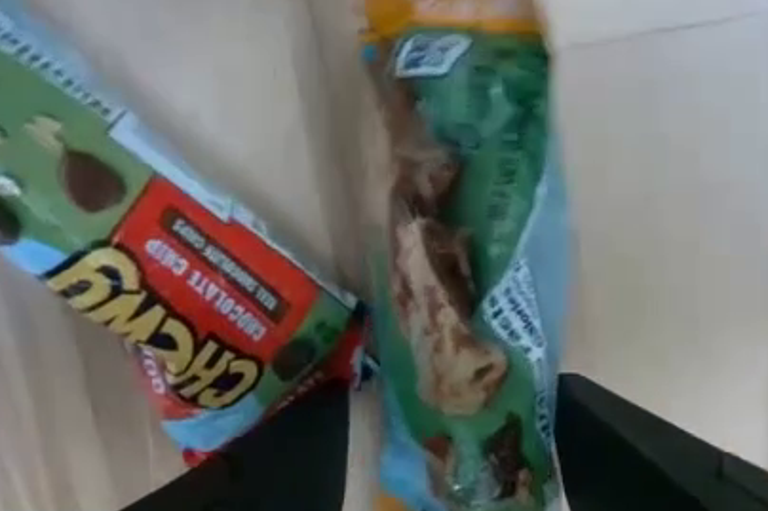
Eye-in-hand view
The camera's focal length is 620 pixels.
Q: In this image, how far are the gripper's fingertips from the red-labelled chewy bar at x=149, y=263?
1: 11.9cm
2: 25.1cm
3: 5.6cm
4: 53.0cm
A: 3
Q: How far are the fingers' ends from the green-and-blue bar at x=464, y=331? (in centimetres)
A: 2.5cm
